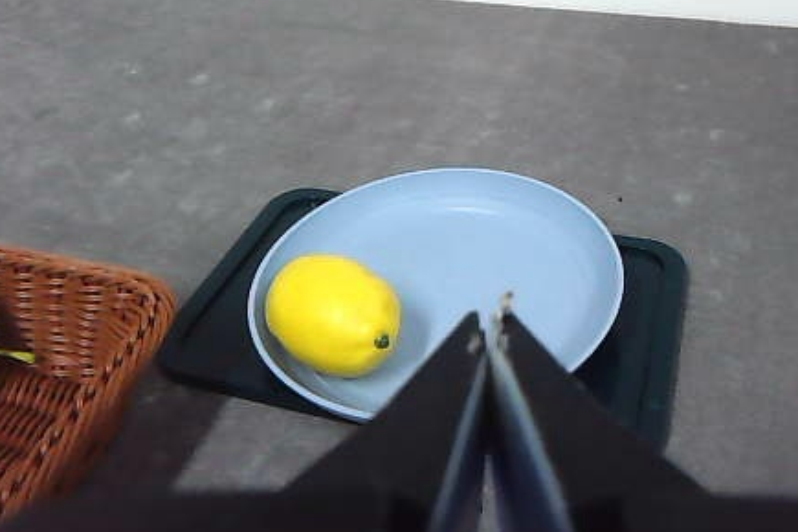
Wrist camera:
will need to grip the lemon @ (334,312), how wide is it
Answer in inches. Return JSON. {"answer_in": 2.7}
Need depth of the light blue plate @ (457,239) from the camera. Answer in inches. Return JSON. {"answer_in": 19.6}
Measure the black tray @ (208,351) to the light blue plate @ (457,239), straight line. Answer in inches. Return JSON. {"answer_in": 6.0}
